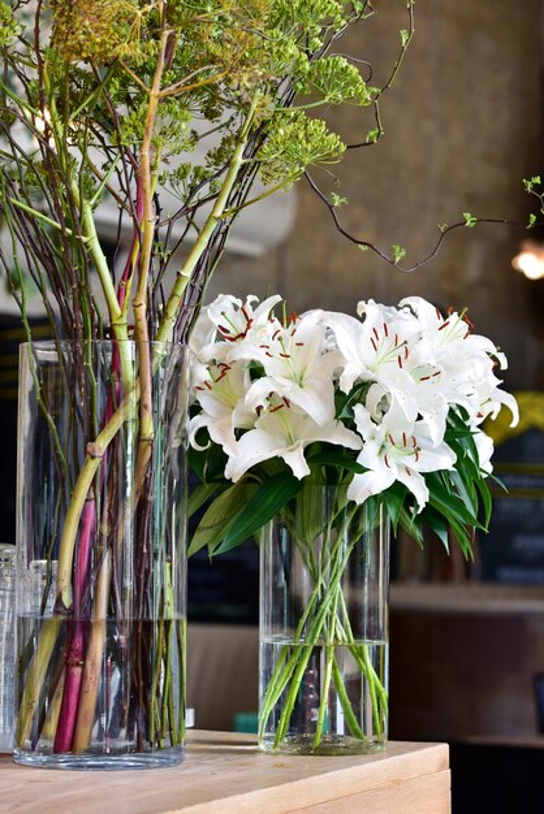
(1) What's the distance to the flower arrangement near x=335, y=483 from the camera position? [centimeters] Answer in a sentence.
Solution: Looking through the camera, the flower arrangement near x=335, y=483 is about 258.1 cm away.
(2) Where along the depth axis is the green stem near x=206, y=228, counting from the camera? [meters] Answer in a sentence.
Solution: In camera coordinates, the green stem near x=206, y=228 has a depth of 2.493 m.
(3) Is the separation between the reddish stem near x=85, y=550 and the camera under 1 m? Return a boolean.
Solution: false
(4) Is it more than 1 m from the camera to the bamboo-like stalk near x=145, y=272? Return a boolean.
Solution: true
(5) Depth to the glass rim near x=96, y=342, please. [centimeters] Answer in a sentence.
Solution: Along the camera's viewing axis, the glass rim near x=96, y=342 is 239.0 cm out.
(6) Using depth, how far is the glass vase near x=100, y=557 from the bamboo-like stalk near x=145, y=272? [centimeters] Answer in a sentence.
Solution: As the crow flies, the glass vase near x=100, y=557 to the bamboo-like stalk near x=145, y=272 is 33.3 cm.
